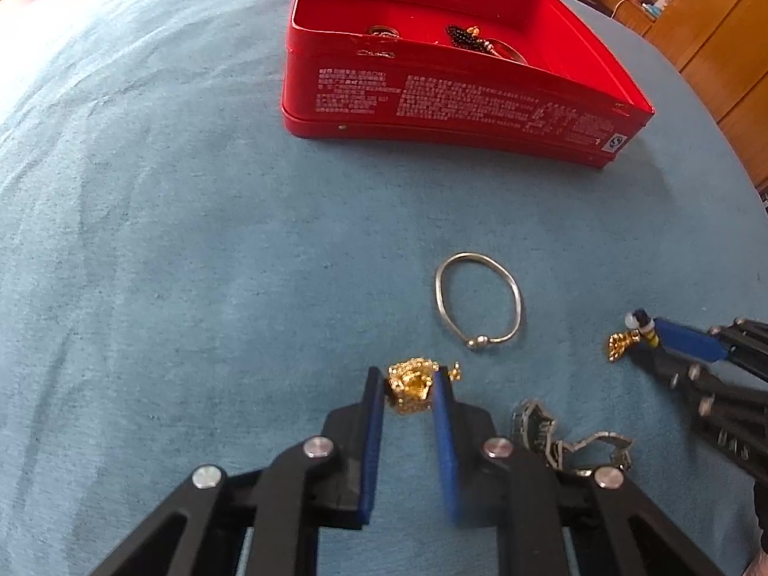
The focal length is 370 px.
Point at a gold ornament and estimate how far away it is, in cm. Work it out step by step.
Position in the image: (410, 379)
Edge pixels: (402, 414), (416, 358)
Apparent size = √((416 - 402)² + (414 - 358)²) = 58 px
Actual size ≈ 2.1 cm
Depth = focal length · actual size / apparent size = 370 · 2.1 / 58 = 13.4 cm
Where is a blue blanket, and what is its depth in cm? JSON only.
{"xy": [163, 283], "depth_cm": 14.0}
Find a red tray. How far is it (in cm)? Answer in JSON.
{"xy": [571, 103], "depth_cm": 18.8}
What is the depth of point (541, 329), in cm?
18.3
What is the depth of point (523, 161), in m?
0.229
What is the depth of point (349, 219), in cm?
17.7
